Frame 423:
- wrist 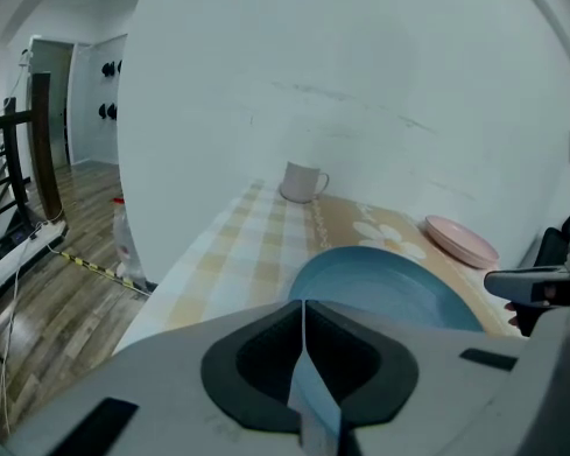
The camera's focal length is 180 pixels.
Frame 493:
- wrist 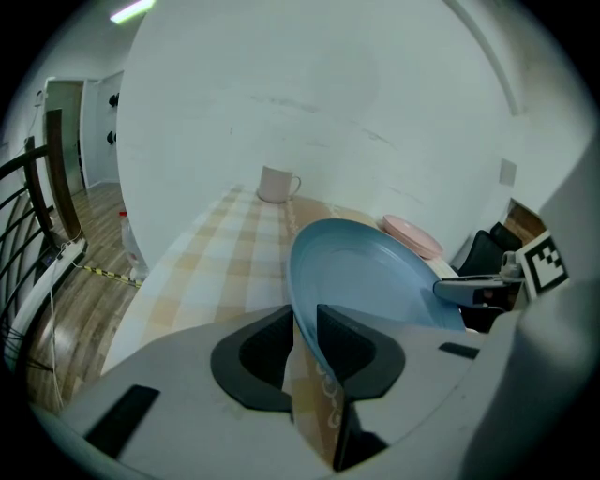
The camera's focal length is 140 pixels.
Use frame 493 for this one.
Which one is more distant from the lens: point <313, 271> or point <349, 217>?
point <349, 217>
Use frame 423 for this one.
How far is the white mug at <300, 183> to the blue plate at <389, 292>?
about 292mm
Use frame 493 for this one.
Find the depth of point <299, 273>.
about 144mm
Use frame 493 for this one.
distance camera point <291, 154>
about 410mm
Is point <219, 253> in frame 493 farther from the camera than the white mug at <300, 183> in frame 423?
no
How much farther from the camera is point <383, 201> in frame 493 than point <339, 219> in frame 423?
151mm
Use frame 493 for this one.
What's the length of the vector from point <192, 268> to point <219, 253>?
about 44mm
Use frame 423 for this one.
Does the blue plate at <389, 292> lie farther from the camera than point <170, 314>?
yes
